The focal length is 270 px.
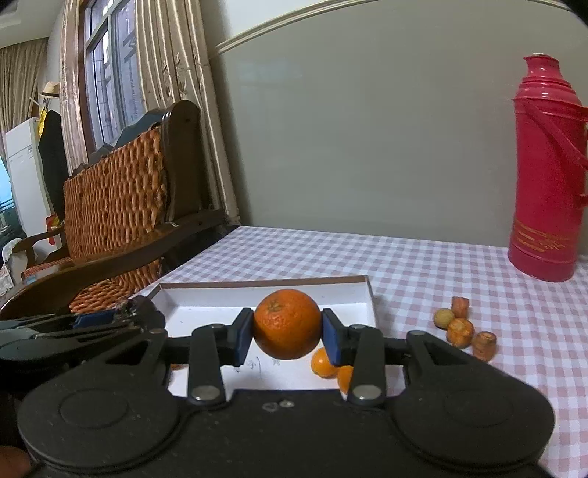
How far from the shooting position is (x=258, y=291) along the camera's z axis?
1.279 ft

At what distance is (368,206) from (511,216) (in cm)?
33.2

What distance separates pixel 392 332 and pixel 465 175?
365mm

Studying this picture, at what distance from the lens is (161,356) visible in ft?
0.242

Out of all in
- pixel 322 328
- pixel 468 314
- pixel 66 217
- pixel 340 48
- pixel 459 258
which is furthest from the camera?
pixel 66 217

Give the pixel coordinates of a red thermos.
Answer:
(547, 176)

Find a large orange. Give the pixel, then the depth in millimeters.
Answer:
[287, 324], 121 millimeters

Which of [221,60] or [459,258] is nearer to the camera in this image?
[459,258]

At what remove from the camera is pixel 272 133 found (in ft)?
2.189

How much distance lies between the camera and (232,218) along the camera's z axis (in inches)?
31.58

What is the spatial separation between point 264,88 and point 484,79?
0.525 m

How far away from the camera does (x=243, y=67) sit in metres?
0.625

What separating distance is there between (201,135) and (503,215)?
2.613 ft

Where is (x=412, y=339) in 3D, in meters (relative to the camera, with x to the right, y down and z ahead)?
(0.043, 0.031, 0.083)

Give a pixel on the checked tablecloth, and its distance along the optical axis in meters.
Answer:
(404, 265), 0.448 meters

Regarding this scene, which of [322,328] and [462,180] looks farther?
[462,180]

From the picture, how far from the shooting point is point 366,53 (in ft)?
1.490

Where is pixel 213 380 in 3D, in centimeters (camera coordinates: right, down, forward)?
(-1.8, 3.3, 6.1)

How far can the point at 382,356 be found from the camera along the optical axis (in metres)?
0.073

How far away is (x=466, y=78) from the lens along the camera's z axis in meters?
0.364
